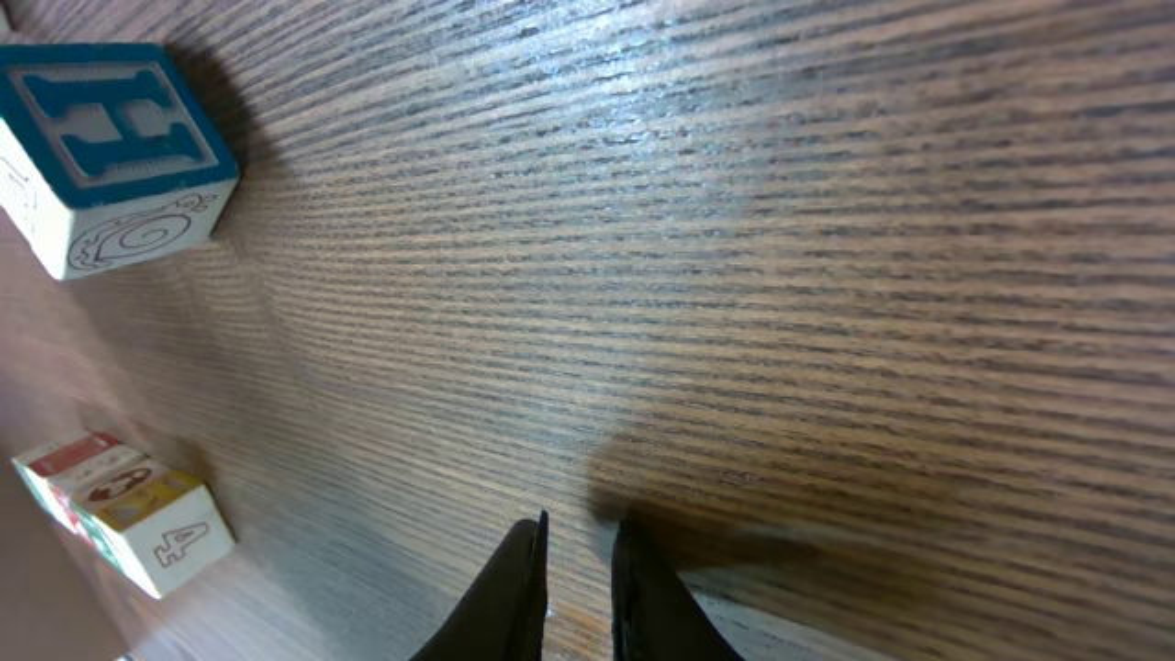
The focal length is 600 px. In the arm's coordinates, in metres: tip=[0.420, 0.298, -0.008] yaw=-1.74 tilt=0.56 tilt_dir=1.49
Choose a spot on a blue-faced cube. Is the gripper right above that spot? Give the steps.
Blue-faced cube: at (120, 175)
Where the gripper would land: (599, 524)
Offset right in the picture ≈ -0.085 m
Offset up in the picture ≈ 0.051 m
Picture right, in the arm's axes = (cos(yaw), sin(yaw)) = (cos(-1.74), sin(-1.74)) = (-0.168, -0.986)
Picture up, in the arm's axes = (-sin(yaw), cos(yaw)) = (0.986, -0.168)
Move = offset right · picture right + offset up · picture up = -0.085 · (-0.168, -0.986) + 0.051 · (0.986, -0.168) = (0.065, 0.075) m
Goal = tip + move = (0.420, 0.298) + (0.065, 0.075) = (0.485, 0.373) m
Length of the move = √(0.065² + 0.075²) = 0.099 m
Lined up (within 0.02 m)? 0.099 ≥ 0.02, so no
